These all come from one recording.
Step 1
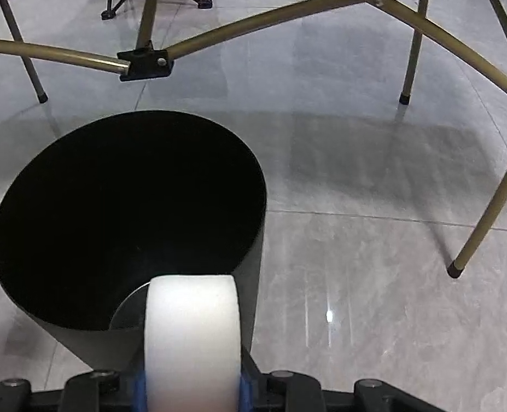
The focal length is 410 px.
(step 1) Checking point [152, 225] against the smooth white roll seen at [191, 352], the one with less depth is the smooth white roll seen at [191, 352].
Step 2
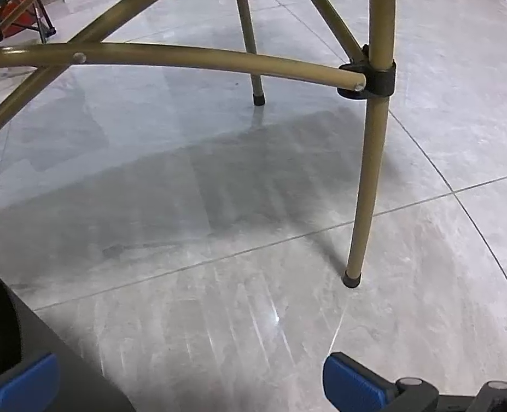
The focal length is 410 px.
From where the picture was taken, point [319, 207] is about 24.3 inches away.
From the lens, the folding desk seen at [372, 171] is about 14.5 inches away.
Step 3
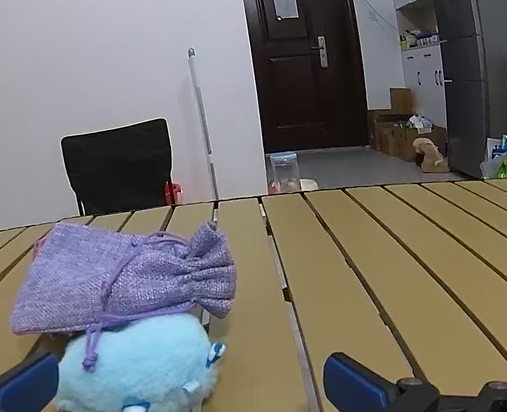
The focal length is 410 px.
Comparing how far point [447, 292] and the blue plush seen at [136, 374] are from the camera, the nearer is the blue plush seen at [136, 374].
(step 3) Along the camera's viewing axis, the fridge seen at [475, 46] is 83.7 inches out.
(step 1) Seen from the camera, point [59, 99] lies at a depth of 33.9 inches.
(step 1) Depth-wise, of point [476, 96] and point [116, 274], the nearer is point [116, 274].
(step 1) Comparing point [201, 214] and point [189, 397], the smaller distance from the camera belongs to point [189, 397].
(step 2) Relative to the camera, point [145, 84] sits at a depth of 35.1 inches.
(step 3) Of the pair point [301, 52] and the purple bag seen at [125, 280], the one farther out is point [301, 52].
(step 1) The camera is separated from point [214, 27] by 41.7 inches.
